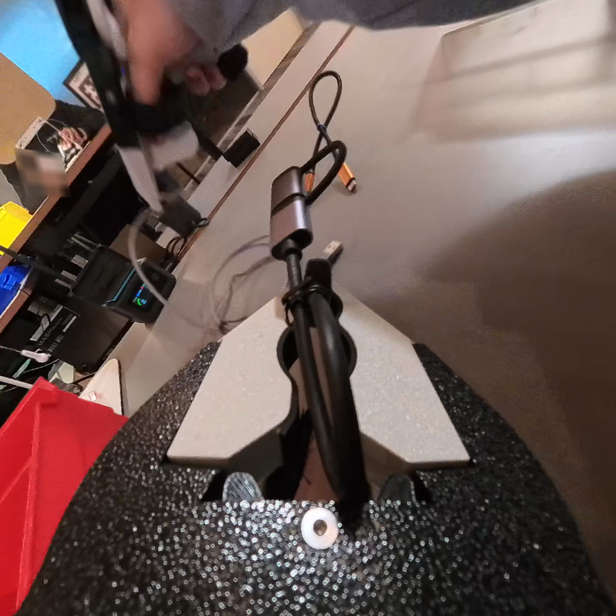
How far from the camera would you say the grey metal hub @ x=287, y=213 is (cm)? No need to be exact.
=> 11
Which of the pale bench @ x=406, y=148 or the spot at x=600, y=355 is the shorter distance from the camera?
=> spot at x=600, y=355
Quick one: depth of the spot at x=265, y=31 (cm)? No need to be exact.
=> 355
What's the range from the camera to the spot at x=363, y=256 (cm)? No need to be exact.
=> 23
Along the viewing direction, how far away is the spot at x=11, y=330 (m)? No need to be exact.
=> 1.42
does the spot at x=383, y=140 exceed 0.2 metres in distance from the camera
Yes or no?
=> Yes.
